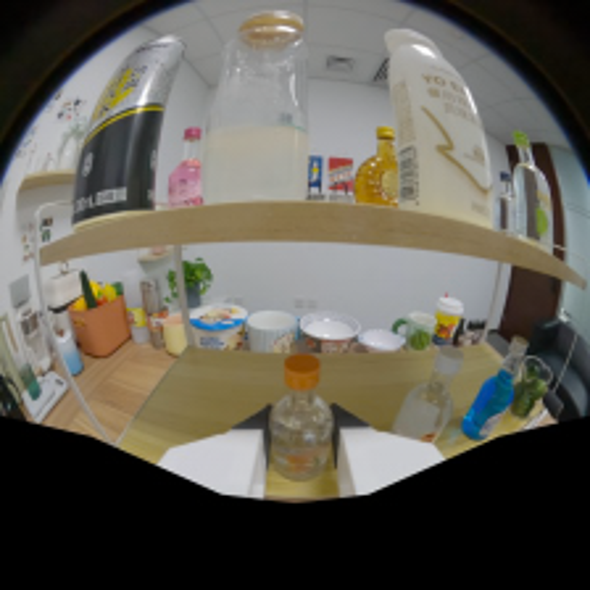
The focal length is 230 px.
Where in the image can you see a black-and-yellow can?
[125,138]

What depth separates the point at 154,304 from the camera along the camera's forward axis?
52.6cm

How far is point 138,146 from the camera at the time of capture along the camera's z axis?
7.3cm

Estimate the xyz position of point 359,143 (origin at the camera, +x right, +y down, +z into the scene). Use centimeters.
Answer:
(54.7, -130.4, 158.4)

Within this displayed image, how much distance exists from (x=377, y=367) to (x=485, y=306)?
2768 millimetres

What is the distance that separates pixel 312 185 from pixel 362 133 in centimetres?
69.7

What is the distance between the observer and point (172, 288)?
1.193 m

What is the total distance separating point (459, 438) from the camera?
0.135 metres

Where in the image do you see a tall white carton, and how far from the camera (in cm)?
(438, 133), 6.1 cm

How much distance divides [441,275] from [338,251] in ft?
3.511

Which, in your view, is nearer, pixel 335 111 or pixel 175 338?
pixel 175 338

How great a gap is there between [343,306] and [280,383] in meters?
1.827

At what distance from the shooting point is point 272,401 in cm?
20.9

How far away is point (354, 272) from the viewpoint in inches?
75.42

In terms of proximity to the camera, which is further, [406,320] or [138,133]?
[406,320]

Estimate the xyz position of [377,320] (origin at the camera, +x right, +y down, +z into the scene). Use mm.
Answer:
(771, 218, 2045)

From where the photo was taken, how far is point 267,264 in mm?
1911

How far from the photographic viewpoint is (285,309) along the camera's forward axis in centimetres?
202.3
